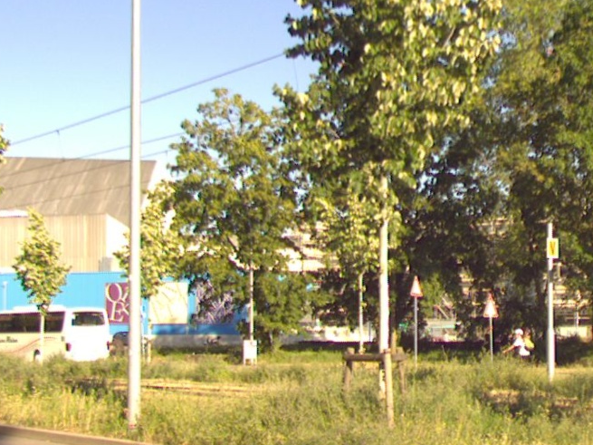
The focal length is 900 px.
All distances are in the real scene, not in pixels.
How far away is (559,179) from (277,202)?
54.1 ft

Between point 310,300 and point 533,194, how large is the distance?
13.5m

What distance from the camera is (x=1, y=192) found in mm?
18891

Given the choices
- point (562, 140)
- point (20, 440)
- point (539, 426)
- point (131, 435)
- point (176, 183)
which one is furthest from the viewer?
point (176, 183)

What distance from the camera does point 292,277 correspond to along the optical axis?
46.5 meters

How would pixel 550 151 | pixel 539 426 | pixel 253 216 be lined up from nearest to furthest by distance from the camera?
1. pixel 539 426
2. pixel 550 151
3. pixel 253 216

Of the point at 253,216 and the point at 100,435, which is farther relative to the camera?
the point at 253,216

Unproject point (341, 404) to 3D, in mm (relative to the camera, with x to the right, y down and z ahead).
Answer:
(492, 1880, 9518)

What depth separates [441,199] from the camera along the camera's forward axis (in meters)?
48.5

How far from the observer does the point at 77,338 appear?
2012 inches

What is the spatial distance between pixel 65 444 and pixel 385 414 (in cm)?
464

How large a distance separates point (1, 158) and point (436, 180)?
32439mm

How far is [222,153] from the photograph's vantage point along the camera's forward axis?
166ft

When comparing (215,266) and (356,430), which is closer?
(356,430)

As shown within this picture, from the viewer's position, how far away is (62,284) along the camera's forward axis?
126 feet

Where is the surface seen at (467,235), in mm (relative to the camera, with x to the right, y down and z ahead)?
(8637, 601, 44862)

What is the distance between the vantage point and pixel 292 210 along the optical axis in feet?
153

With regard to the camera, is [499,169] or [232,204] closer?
[232,204]

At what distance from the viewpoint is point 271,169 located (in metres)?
47.5

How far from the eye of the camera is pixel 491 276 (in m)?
47.3

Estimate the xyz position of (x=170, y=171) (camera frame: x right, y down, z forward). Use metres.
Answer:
(-6.53, -2.55, 50.21)

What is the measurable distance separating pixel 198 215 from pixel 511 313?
17.6 meters

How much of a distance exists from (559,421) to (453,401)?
1.17m
